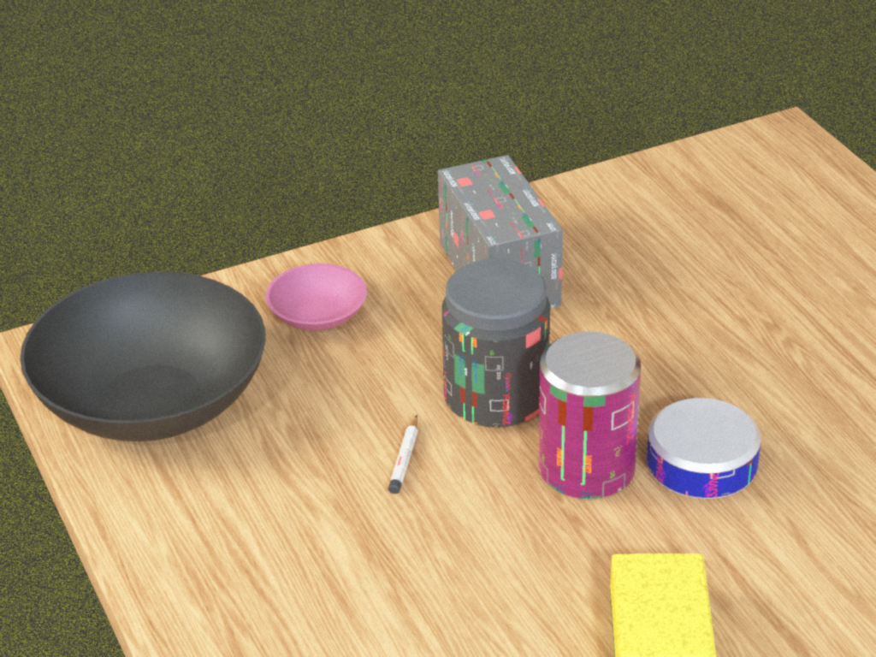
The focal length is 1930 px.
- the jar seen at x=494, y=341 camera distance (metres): 1.5
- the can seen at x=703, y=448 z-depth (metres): 1.4
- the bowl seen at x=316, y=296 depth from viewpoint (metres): 1.7
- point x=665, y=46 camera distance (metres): 3.4
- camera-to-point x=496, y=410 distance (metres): 1.5
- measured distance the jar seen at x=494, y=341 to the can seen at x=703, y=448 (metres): 0.2
